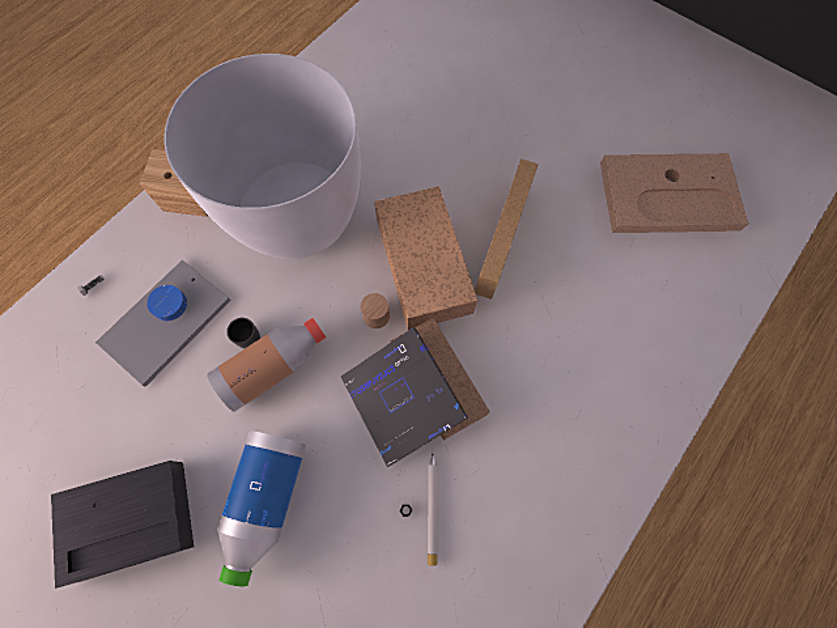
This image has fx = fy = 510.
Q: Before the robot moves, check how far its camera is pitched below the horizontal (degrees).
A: 70
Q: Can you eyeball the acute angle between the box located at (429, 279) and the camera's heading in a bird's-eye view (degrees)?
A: 17
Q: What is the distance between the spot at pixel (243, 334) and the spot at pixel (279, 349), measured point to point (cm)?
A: 8.6
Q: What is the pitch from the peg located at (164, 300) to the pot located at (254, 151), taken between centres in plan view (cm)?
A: 20.7
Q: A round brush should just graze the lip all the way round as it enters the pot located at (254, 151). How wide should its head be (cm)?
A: 20.3
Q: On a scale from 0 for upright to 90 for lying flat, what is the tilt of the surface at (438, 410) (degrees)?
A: 68
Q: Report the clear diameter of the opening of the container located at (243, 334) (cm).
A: 2.9
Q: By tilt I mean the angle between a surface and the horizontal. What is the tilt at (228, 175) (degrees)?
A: 75
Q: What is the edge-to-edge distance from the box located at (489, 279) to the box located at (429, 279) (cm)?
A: 0.9
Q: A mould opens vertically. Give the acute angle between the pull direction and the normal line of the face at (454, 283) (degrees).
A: 0
